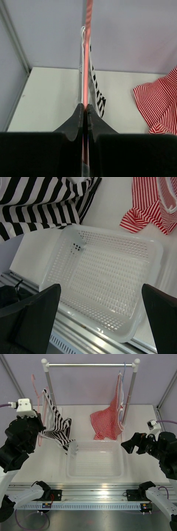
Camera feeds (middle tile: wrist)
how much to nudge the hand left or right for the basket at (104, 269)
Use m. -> Something like 0.01 m to the right.
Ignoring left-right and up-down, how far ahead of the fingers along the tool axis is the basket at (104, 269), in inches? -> 9 in forward.
